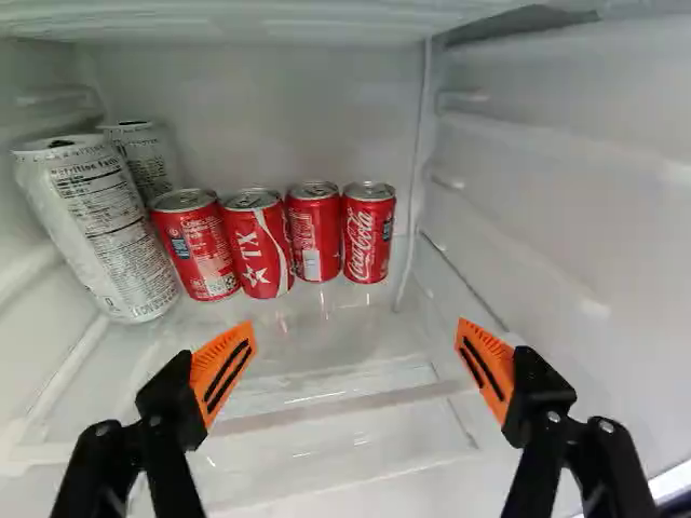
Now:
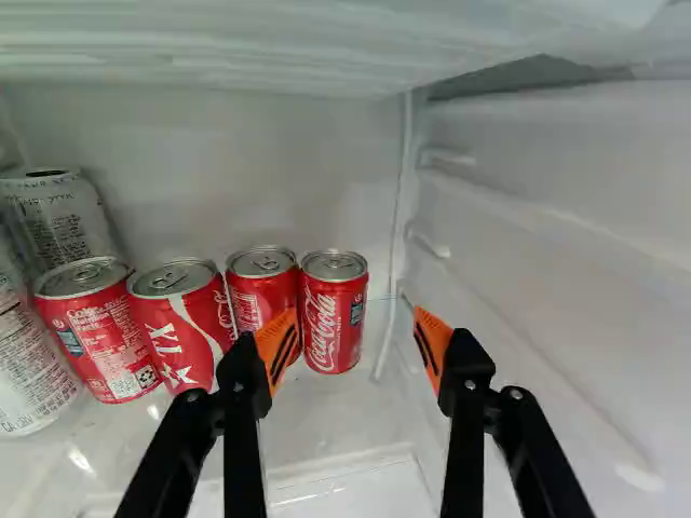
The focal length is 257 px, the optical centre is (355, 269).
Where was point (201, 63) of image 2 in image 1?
[279, 21]
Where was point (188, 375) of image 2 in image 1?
[264, 275]
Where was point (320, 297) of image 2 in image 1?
[360, 214]
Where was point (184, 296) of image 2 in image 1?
[263, 209]
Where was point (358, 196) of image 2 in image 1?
[383, 139]
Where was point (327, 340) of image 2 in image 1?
[365, 252]
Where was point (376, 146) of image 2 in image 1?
[399, 91]
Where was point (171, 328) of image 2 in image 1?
[254, 235]
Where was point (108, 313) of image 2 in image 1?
[207, 225]
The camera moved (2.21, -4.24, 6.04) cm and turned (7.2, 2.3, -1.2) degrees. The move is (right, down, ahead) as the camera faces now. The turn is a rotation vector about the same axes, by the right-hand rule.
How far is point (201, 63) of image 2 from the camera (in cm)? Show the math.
In image 1: (279, 21)
Lens distortion: small
Corrected for the turn = (279, 21) rotated by (-7.2, -2.3, 1.2) degrees = (281, 73)
Shift in x = 281 − 201 = 80 px
Pixels from centre = 281 − 355 = -74 px
Depth = (focal length × move right − pixels from centre × move ahead) ÷ shift = (257 × 2.21 − (-74) × 6.04) ÷ 80 = (567.97 − (-446.96)) ÷ 80 = 1014.93 ÷ 80 = 12.7 cm
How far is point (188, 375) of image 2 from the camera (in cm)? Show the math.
In image 1: (264, 275)
Lens distortion: small
Corrected for the turn = (264, 275) rotated by (-7.2, -2.3, 1.2) degrees = (251, 306)
Shift in y = 306 − 375 = -69 px
Pixels from centre = 306 − 269 = 37 px
Depth = (focal length × move down − pixels from centre × move ahead) ÷ shift = (257 × (-4.24) − 37 × 6.04) ÷ (-69) = (-1089.68 − 223.48) ÷ (-69) = -1313.16 ÷ (-69) = 19.0 cm
